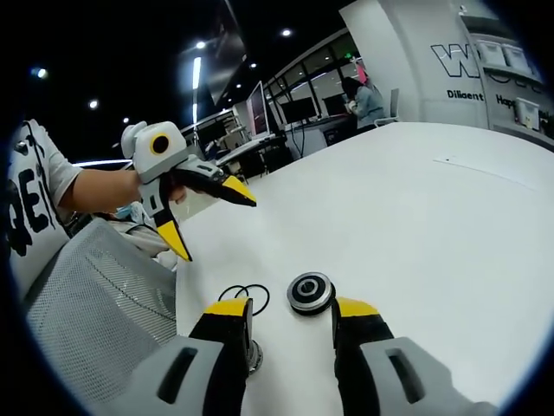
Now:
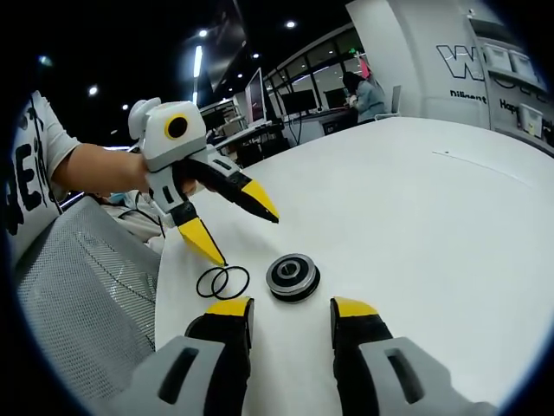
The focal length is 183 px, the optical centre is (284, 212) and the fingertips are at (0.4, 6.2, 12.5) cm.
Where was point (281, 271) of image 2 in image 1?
[301, 289]
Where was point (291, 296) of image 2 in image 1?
[310, 311]
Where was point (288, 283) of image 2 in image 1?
[308, 300]
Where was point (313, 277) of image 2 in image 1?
[330, 293]
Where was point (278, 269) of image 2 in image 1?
[298, 287]
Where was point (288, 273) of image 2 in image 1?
[307, 290]
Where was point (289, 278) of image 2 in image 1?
[308, 295]
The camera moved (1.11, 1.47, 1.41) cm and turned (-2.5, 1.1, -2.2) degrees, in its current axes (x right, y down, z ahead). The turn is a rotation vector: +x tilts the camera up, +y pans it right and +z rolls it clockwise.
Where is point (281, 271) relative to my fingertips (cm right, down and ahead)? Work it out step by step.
Same point in image 1: (301, 289)
Lens distortion: too large to triangulate
Estimated depth ≈ 14.4 cm
Right of the camera ≈ -0.3 cm
Down from the camera ≈ 4.8 cm
From the fingertips = (right, down, depth) - fingertips = (-0.3, 4.8, 14.4) - (0.4, 6.2, 12.5) = (-0.7, -1.4, 1.9) cm
If I closed now, would that point be between the fingertips? no
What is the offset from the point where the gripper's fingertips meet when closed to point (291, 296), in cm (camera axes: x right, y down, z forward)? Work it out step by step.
Same point in image 1: (310, 311)
Lens distortion: too large to triangulate
Estimated depth ≈ 13.1 cm
Right of the camera ≈ 0.5 cm
Down from the camera ≈ 6.5 cm
From the fingertips = (right, down, depth) - fingertips = (0.5, 6.5, 13.1) - (0.4, 6.2, 12.5) = (0.1, 0.3, 0.6) cm
If I closed now, would that point be between the fingertips? maybe
